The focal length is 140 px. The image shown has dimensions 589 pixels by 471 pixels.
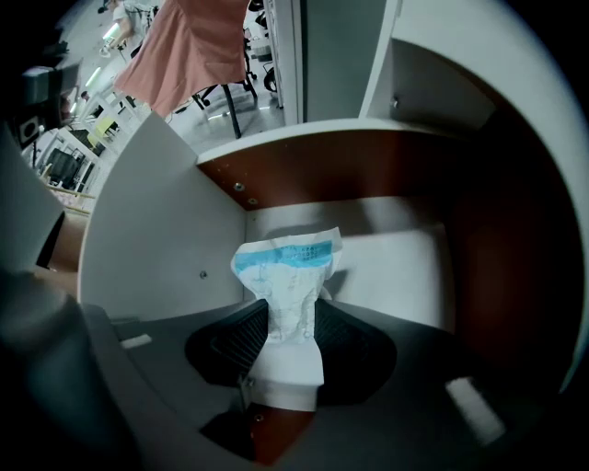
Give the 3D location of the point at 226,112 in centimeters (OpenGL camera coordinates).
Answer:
(-50.6, 87.0, -77.2)

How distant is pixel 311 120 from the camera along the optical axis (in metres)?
0.35

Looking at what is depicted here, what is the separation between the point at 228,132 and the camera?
683 mm

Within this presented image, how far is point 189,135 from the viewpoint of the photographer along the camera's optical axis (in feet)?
2.41

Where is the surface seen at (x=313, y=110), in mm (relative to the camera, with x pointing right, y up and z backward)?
(54, 341, -319)

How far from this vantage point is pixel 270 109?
729mm

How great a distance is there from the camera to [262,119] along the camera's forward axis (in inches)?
27.38

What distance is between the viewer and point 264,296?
0.10 m

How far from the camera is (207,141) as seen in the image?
68.0cm

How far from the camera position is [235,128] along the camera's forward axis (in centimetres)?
62.0

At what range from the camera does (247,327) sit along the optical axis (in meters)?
0.07

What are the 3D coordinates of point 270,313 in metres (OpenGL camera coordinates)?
(-0.019, -0.067, -0.097)
